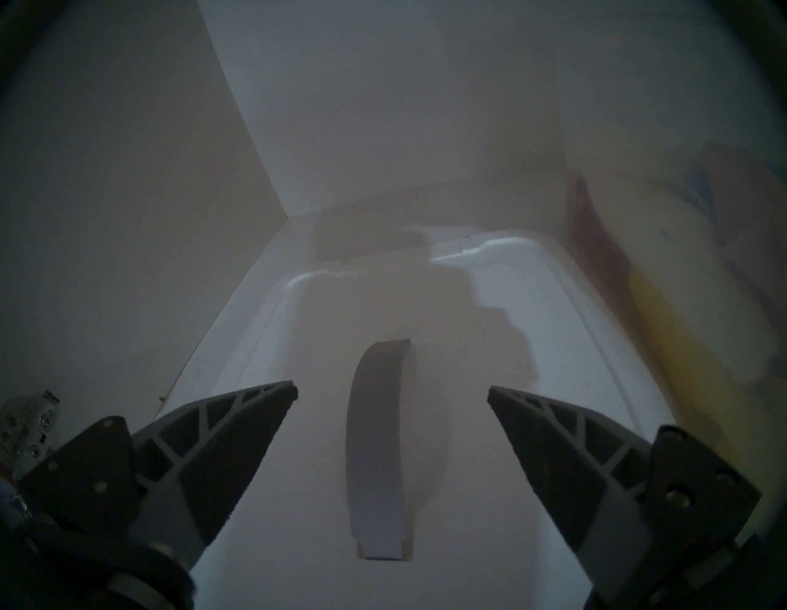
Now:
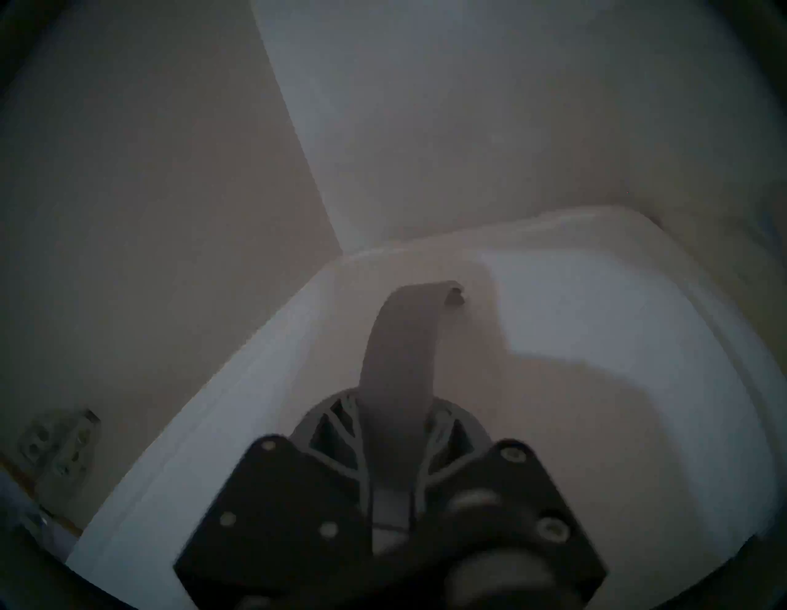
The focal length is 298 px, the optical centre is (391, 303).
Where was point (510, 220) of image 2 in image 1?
[455, 173]
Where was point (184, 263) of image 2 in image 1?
[119, 218]
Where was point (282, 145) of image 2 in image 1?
[220, 90]
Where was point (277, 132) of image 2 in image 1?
[214, 77]
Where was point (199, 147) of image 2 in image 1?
[133, 97]
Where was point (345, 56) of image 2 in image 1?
[289, 0]
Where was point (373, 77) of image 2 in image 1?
[317, 21]
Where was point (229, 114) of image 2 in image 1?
[165, 62]
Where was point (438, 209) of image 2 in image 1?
[384, 160]
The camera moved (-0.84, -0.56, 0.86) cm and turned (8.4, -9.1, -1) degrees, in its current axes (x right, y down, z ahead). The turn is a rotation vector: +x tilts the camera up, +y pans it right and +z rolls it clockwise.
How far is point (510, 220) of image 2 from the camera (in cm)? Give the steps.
Match in image 1: (455, 173)
Lens distortion: small
Corrected for the turn = (455, 173) rotated by (-8.4, 9.1, 1) degrees = (504, 219)
Disparity in x = 504 - 510 = -6 px, too small to triangulate
Depth by eye ≈ 46.5 cm
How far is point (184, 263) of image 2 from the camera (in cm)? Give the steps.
Match in image 1: (119, 218)
Lens distortion: too large to triangulate
Depth by eye ≈ 25.6 cm
